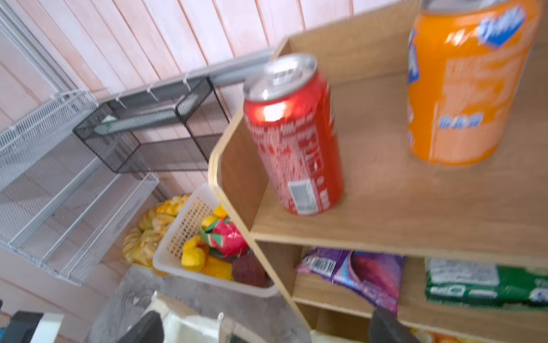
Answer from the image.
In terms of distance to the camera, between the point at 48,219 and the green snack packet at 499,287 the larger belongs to the point at 48,219.
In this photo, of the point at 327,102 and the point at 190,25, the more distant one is the point at 190,25.
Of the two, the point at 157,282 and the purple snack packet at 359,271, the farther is the point at 157,282.
